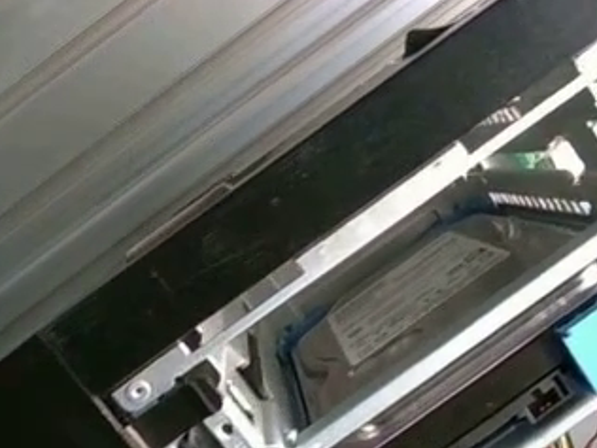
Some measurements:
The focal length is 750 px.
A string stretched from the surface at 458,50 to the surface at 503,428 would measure 95 mm.
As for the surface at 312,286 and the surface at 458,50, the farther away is the surface at 312,286.
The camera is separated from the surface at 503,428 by 189 mm.
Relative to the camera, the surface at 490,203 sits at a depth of 316 mm.
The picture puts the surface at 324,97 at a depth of 335 mm.
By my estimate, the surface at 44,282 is 333 mm from the camera.
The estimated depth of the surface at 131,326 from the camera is 158 mm.
